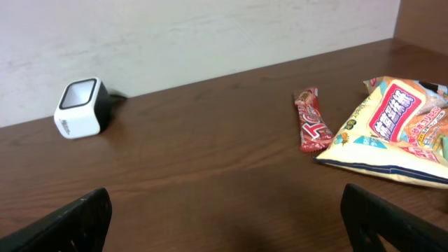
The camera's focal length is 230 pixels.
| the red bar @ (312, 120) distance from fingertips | 295 millimetres. |
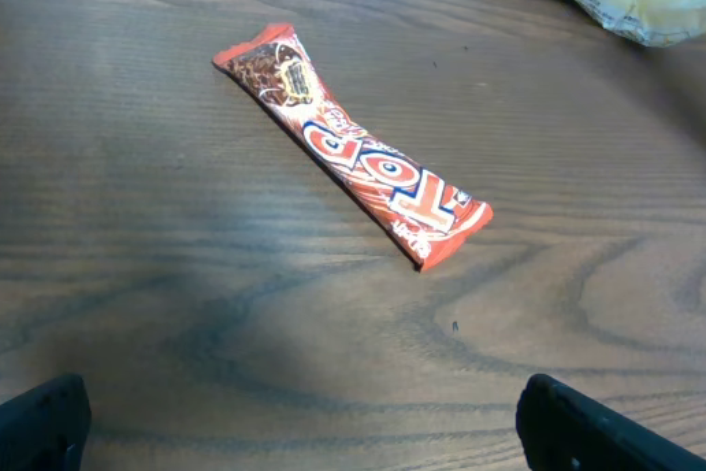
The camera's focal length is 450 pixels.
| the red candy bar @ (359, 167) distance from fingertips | 161 millimetres. |
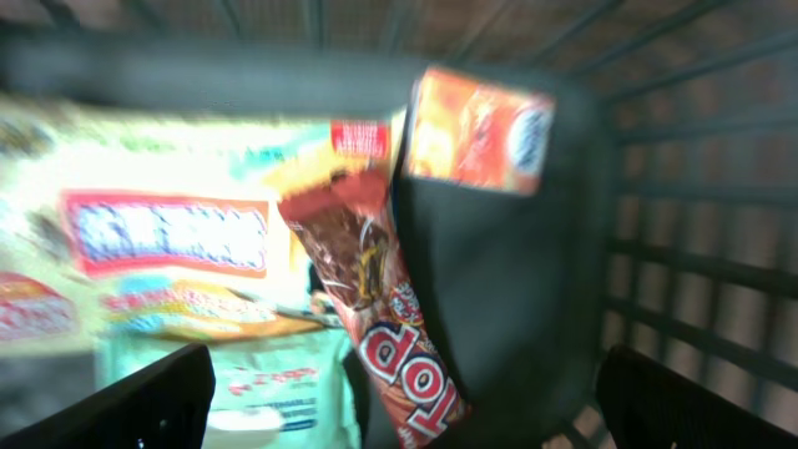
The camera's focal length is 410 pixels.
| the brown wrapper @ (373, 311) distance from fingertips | 110 millimetres. |
